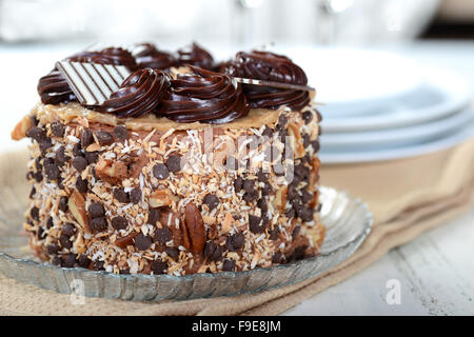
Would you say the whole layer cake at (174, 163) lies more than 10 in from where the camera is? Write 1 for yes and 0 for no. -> 1
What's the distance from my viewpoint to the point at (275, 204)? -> Around 21 in.
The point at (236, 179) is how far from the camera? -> Around 20 in.
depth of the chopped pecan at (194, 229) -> Around 20 in.
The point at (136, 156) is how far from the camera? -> Around 20 in.
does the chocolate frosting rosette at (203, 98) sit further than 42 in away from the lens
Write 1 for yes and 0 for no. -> 0
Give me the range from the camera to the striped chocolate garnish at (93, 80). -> Around 21 in.
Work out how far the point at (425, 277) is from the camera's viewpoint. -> Around 22 in.
